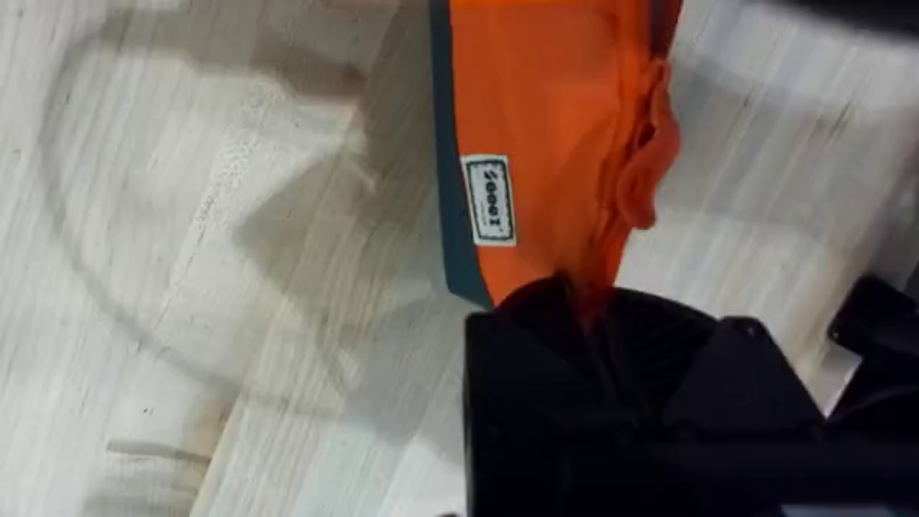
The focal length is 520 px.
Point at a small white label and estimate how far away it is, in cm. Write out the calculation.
Pixel: (486, 171)
Endpoints: (484, 155), (494, 245)
Apparent size = √((494 − 484)² + (245 − 155)²) = 91 px
Actual size ≈ 3.4 cm
Distance = focal length × actual size ÷ apparent size = 520 × 3.4 ÷ 91 = 19.4 cm
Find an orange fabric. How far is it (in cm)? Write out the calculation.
Pixel: (560, 71)
Endpoints: (460, 152), (675, 152)
Apparent size = 675 − 460 = 215 px
Actual size ≈ 7.6 cm
Distance = focal length × actual size ÷ apparent size = 520 × 7.6 ÷ 215 = 18.4 cm
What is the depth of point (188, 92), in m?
0.217
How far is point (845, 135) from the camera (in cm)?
30.1
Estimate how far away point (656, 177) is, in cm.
16.6
